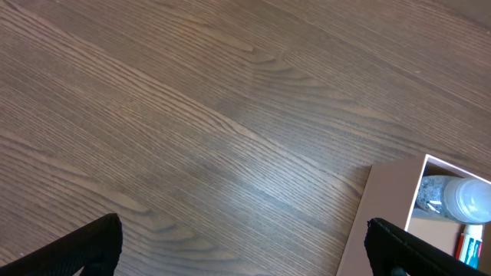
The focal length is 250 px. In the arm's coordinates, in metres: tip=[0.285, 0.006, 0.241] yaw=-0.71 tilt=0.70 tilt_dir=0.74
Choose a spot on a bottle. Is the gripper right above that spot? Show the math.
Bottle: at (454, 198)
Going straight down, the gripper lands at: (226, 207)
Offset right in the image: about 0.217 m
Offset up in the image: about 0.014 m
Image right, in the arm's axes = (cos(yaw), sin(yaw)) = (cos(-0.71), sin(-0.71)) = (0.758, -0.652)
Image up, in the arm's axes = (-sin(yaw), cos(yaw)) = (0.652, 0.758)
Move = offset right * image right + offset up * image up = 0.217 * (0.758, -0.652) + 0.014 * (0.652, 0.758) = (0.174, -0.131) m
Goal = tip + move = (0.285, 0.006) + (0.174, -0.131) = (0.459, -0.125) m
Length of the move = sqrt(0.174^2 + (-0.131)^2) = 0.218 m
Lined up (within 0.02 m)? 0.218 >= 0.02, so no
